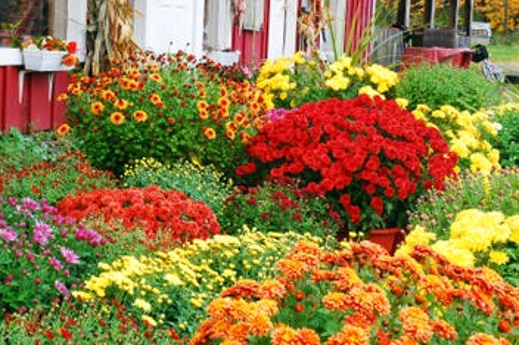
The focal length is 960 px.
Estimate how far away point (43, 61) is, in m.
6.070
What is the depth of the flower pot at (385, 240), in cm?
542.6
